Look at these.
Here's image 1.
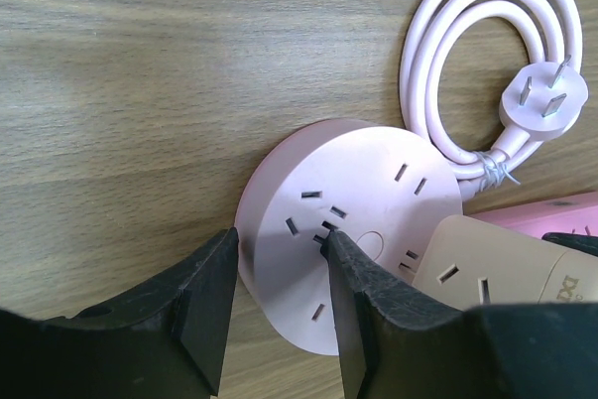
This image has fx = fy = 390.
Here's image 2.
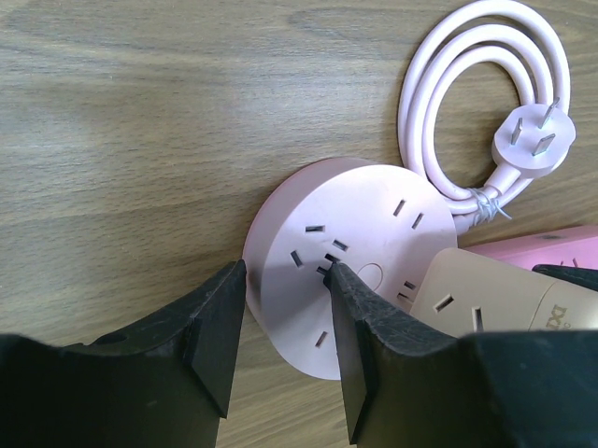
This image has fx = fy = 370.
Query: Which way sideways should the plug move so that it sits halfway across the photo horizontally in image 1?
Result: left
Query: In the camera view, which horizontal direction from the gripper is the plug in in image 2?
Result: right
